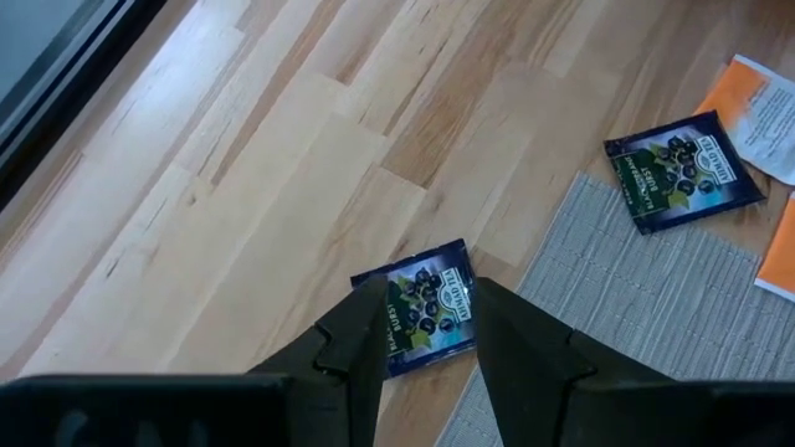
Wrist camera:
### Which way to the dark sachet at column 686, row 180 from the tool tip, left or right? Reply in plain English.
It's right for the dark sachet at column 686, row 180.

### Report the distance the dark sachet at column 686, row 180 lies ahead of the fingertips along the gripper's heading. Reply in plain English.
14.8 cm.

